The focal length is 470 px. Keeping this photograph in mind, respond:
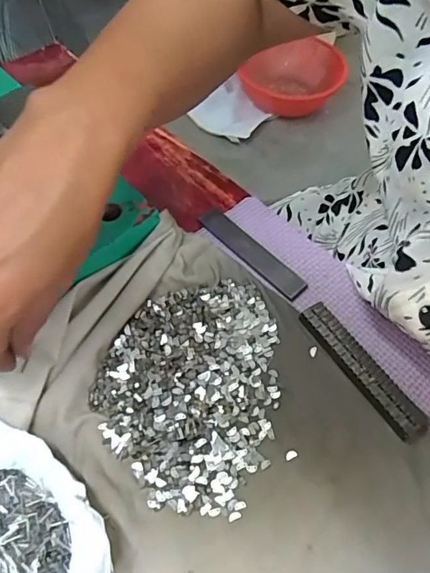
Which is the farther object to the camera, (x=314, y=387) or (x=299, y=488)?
(x=314, y=387)

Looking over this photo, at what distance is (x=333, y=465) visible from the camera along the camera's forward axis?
0.27 meters

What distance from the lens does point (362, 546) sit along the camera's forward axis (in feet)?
0.83

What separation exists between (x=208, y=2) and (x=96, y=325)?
21.2 cm

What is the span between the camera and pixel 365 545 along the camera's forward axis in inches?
9.92

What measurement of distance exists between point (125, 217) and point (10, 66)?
0.938 ft

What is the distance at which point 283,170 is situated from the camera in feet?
4.59

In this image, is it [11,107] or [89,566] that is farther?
[11,107]

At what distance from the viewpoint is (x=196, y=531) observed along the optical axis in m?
0.26

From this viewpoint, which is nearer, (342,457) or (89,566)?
(89,566)

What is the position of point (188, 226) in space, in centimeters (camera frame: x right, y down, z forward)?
(-2.0, -4.8, 36.7)

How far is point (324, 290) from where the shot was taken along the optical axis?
1.096ft

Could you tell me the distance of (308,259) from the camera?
0.35 metres

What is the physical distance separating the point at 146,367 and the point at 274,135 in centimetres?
129.9

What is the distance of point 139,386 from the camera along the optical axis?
0.943ft

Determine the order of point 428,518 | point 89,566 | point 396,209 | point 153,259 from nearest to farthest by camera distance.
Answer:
point 89,566 → point 428,518 → point 396,209 → point 153,259

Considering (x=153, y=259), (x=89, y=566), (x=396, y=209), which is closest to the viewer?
(x=89, y=566)

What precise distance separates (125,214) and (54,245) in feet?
0.35

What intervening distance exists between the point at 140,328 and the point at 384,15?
9.35 inches

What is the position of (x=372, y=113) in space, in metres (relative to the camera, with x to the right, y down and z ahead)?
(0.103, -0.113, 0.290)

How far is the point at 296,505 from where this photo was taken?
26.3 cm

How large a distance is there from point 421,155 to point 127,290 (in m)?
0.20

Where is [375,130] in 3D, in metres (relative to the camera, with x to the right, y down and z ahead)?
(0.106, -0.103, 0.294)
